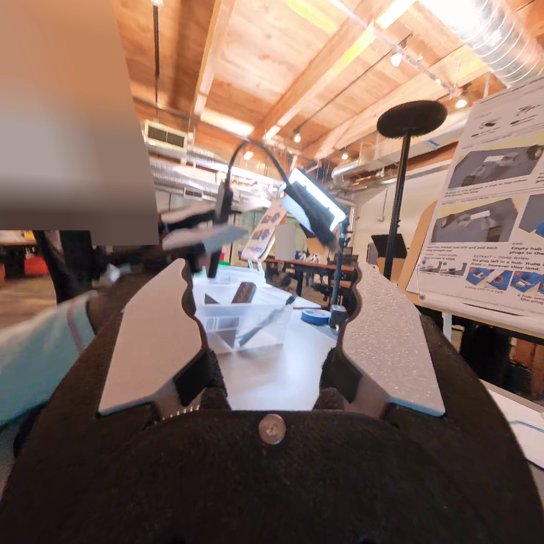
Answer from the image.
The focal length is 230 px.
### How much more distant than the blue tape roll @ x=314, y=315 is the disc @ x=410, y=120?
0.760m

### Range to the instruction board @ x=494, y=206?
0.391m

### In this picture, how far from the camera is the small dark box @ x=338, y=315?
0.708m

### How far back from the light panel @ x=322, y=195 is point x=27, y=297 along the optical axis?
1.969m

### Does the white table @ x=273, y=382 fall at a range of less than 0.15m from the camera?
nope

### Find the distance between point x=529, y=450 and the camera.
0.286m

